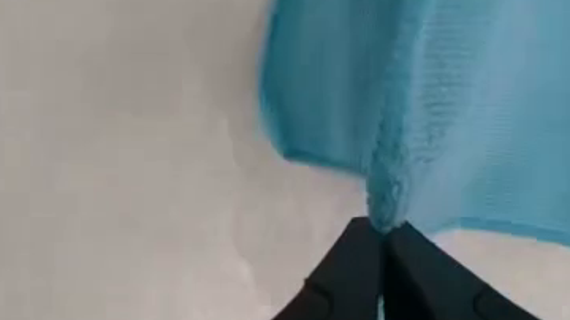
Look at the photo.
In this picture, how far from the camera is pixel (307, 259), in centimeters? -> 23.6 cm
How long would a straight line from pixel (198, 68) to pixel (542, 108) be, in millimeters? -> 148 mm
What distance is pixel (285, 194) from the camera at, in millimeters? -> 225 mm
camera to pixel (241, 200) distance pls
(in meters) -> 0.225 m
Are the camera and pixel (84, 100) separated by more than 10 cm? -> Yes
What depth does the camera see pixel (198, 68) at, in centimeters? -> 20.6 cm
